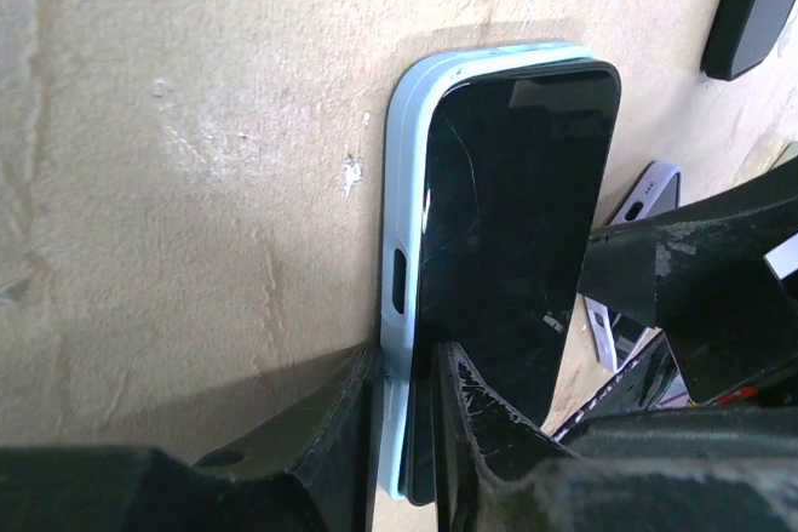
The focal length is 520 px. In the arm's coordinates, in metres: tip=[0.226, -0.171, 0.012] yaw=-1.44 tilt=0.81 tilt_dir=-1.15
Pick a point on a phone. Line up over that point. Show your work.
Phone: pixel (501, 115)
Going straight down, the gripper lands at: (409, 353)
Error right in the picture ≈ 0.025 m
Error up in the picture ≈ 0.064 m
Picture right, in the arm's axes = (cos(yaw), sin(yaw)) = (cos(-1.44), sin(-1.44)) = (0.130, -0.991)
Picture up, in the arm's axes = (-sin(yaw), cos(yaw)) = (0.991, 0.130)
Move = error right · picture right + error up · picture up = 0.025 · (0.130, -0.991) + 0.064 · (0.991, 0.130) = (0.067, -0.016) m
Target = tip + move = (0.226, -0.171) + (0.067, -0.016) = (0.293, -0.187) m
Distance to move = √(0.067² + (-0.016)²) = 0.069 m
Lined up already (within 0.02 m)? 0.069 ≥ 0.02, so no
